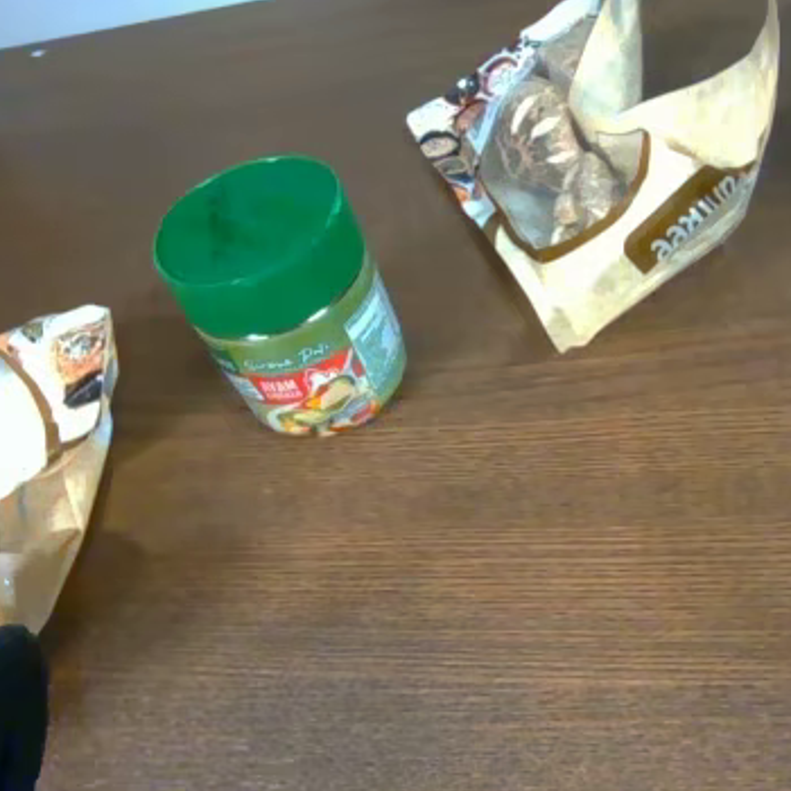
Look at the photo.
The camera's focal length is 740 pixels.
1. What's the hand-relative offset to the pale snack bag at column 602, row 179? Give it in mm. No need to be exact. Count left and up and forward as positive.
(-51, 24, 234)
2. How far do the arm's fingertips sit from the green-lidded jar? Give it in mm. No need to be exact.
169
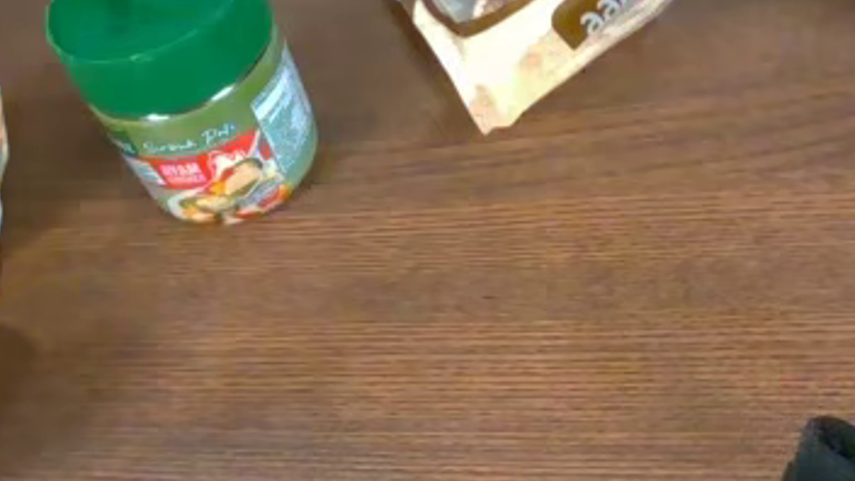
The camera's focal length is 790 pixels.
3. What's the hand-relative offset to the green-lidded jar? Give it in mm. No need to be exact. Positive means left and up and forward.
(67, 14, 155)
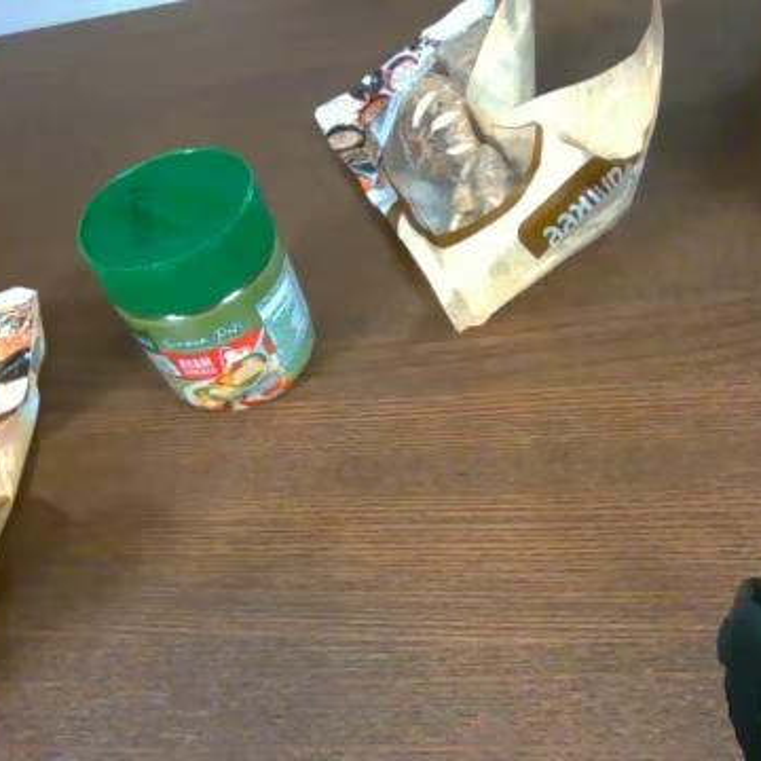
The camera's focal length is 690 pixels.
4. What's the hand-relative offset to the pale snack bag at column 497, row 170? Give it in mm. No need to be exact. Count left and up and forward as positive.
(-51, 24, 234)
